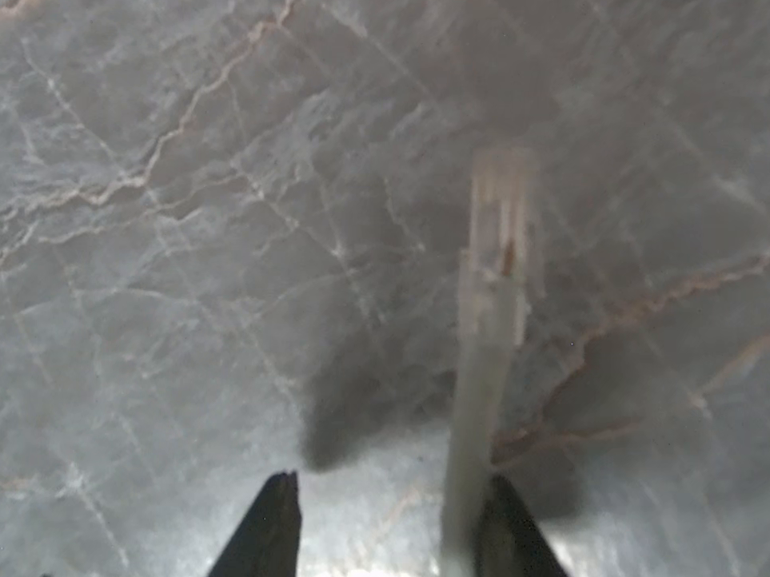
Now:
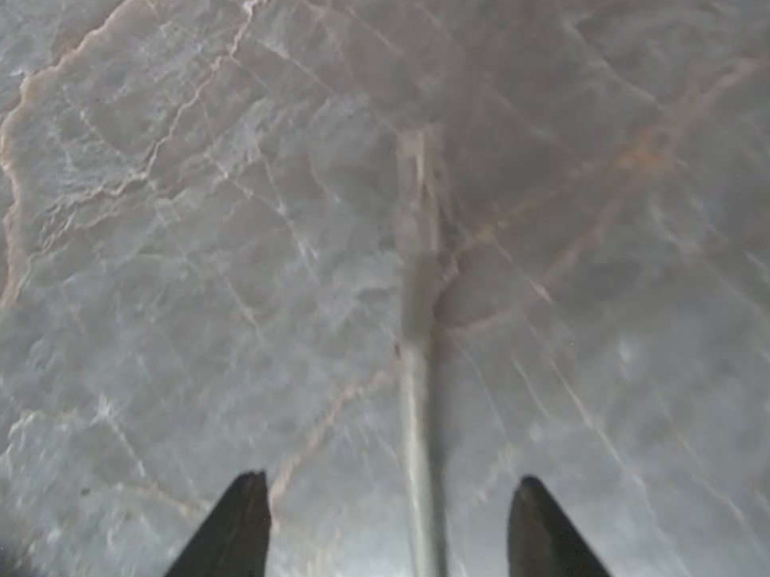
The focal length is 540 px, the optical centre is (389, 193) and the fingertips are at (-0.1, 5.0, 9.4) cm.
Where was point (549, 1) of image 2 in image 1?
out of view
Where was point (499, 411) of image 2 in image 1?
[616, 544]
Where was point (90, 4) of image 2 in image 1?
out of view
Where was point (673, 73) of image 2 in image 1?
out of view
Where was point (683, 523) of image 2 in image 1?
out of view
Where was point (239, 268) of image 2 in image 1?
[272, 324]
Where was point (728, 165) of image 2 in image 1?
out of view
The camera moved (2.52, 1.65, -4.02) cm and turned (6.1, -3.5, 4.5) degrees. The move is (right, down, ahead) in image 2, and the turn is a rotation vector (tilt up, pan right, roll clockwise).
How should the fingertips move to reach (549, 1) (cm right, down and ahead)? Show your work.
In image 1: out of view, so can't triangulate
Estimated depth ≈ 12.0 cm
Right of the camera ≈ 3.6 cm
Down from the camera ≈ -4.0 cm
From the fingertips = (right, down, depth) - fingertips = (3.6, -4.0, 12.0) - (-0.1, 5.0, 9.4) = (3.7, -9.0, 2.6) cm
Between the fingers? no
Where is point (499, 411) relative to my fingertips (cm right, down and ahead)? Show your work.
In image 1: (616, 544)
Lens distortion: small
Without the rotation = (616, 544) rotated by (-6.1, 3.5, -4.5) degrees = (709, 622)
Parallax in y = 622 - 411 = 211 px
Pixels from centre = 622 - 193 = 429 px
Depth = (focal length · move down - pixels from centre · move ahead) / parallax = (540 · 1.65 - 429 · (-4.02)) / 211 = (891 - (-1724.58)) / 211 = 2615.58 / 211 = 12.4 cm
Right of the camera ≈ 2.5 cm
Down from the camera ≈ 4.7 cm
From the fingertips = (right, down, depth) - fingertips = (2.5, 4.7, 12.4) - (-0.1, 5.0, 9.4) = (2.6, -0.3, 3.0) cm
Between the fingers? no
